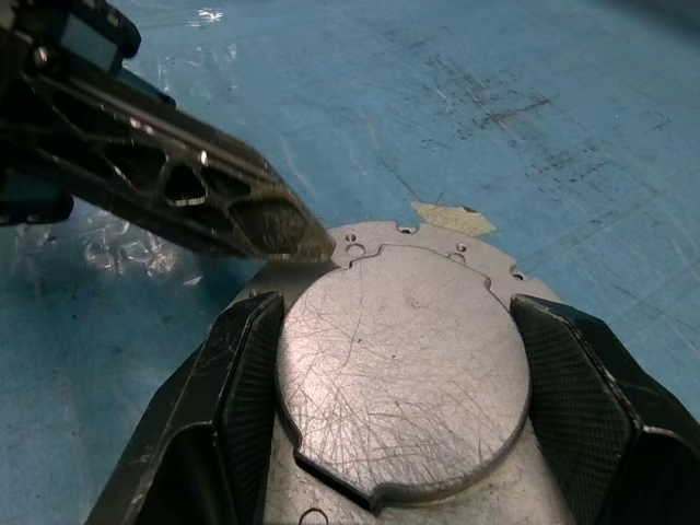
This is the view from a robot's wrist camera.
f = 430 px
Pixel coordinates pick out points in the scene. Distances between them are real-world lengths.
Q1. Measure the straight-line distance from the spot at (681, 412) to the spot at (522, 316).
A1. Close to 0.039 metres.

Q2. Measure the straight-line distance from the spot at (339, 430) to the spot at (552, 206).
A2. Close to 0.159 metres.

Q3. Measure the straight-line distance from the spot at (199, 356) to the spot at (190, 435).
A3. Close to 0.017 metres.

